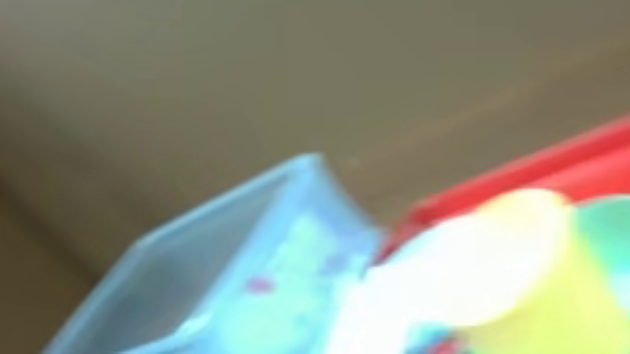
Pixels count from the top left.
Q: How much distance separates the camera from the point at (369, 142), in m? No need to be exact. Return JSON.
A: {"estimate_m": 0.86}
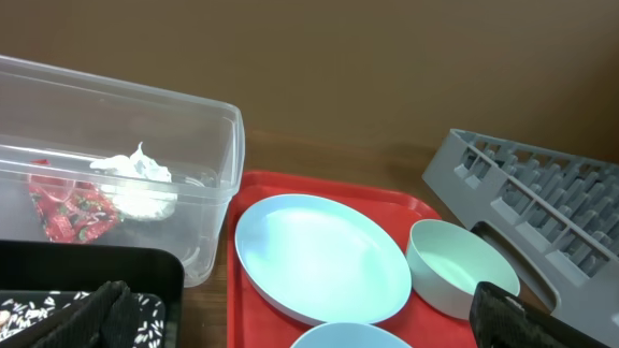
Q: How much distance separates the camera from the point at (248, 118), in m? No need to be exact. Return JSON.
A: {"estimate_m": 0.61}
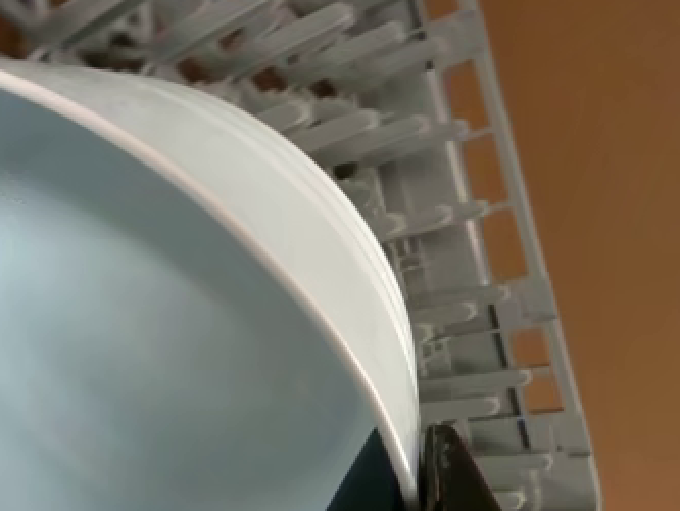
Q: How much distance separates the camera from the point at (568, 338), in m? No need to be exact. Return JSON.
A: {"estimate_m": 0.56}
